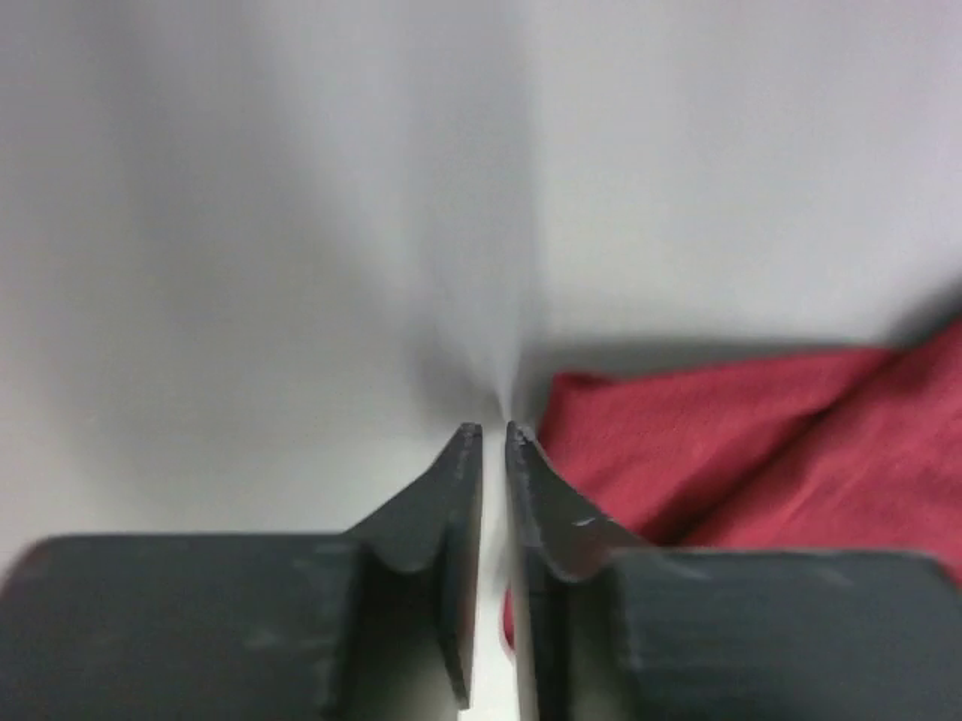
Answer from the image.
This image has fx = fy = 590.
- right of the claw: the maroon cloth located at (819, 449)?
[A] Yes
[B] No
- [A] Yes
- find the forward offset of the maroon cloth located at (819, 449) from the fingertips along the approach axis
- 0.5cm
